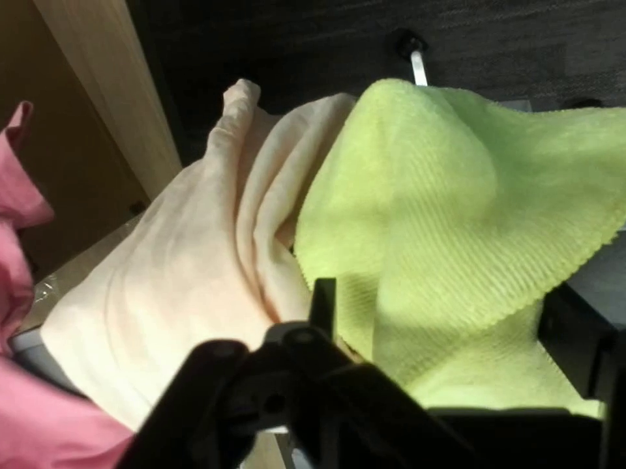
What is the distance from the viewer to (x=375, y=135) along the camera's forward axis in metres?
0.180

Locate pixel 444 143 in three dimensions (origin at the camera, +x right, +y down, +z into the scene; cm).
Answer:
(4.4, -3.0, 15.6)

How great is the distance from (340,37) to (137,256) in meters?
1.109

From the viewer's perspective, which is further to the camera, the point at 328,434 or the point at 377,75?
the point at 377,75

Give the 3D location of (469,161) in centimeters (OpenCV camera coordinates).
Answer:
(5.1, -2.4, 15.3)

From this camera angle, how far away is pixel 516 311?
0.131 m

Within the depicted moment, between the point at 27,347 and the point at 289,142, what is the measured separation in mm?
172

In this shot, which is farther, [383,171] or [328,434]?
[383,171]

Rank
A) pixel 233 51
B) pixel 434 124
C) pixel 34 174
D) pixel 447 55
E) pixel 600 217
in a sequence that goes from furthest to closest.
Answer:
pixel 233 51 > pixel 447 55 > pixel 34 174 > pixel 434 124 > pixel 600 217

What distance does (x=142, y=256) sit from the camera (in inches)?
8.82

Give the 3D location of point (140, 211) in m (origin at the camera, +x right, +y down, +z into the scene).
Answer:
(-0.221, -0.030, 0.636)

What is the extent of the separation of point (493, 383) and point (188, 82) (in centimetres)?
135.3

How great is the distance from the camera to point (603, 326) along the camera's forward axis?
0.123 m

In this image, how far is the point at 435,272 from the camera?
13.9cm

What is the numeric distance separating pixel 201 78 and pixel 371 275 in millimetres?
1295

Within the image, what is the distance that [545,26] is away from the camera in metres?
1.069

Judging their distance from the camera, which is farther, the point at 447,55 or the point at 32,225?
the point at 447,55

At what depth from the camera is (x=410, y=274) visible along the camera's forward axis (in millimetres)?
144

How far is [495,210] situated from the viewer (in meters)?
0.145

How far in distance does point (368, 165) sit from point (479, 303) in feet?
0.229

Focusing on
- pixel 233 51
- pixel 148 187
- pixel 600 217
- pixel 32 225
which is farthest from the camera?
pixel 233 51

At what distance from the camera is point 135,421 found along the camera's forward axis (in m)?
0.236

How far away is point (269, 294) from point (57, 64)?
0.526m
